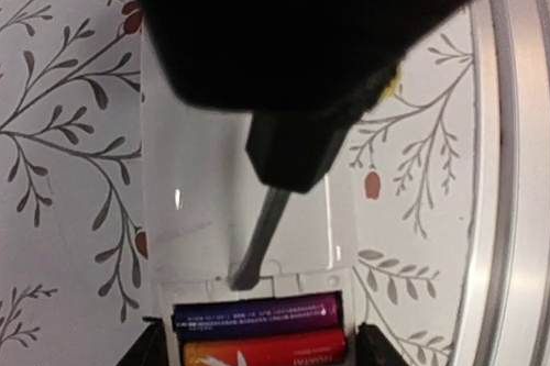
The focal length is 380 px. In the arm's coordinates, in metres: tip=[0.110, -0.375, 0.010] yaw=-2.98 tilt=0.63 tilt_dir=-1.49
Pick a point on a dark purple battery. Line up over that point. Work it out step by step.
Dark purple battery: at (244, 319)
Spot straight below the gripper: (261, 342)
Error right in the picture: about -0.005 m
Error up in the picture: about 0.009 m
Picture right, in the arm's axes = (cos(yaw), sin(yaw)) = (cos(-2.98), sin(-2.98)) = (-0.987, -0.161)
Picture up, in the arm's axes = (-sin(yaw), cos(yaw)) = (0.161, -0.987)
Move = error right * picture right + error up * picture up = -0.005 * (-0.987, -0.161) + 0.009 * (0.161, -0.987) = (0.006, -0.008) m
New position = tip + move = (0.110, -0.375) + (0.006, -0.008) = (0.116, -0.383) m
Length of the move = sqrt(0.006^2 + (-0.008)^2) = 0.010 m
Lined up to begin with (within 0.02 m)? 0.010 < 0.02, so yes
